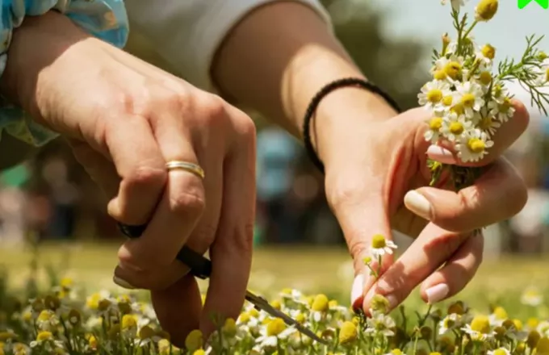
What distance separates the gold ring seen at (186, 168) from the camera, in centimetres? Around 58.1 centimeters.
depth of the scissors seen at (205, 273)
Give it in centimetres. Around 62.5 centimeters.
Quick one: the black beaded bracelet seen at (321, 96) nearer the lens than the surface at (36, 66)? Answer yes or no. No.
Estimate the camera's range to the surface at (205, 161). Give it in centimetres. Around 60.8 centimeters.
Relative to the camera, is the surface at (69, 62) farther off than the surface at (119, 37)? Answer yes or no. No.
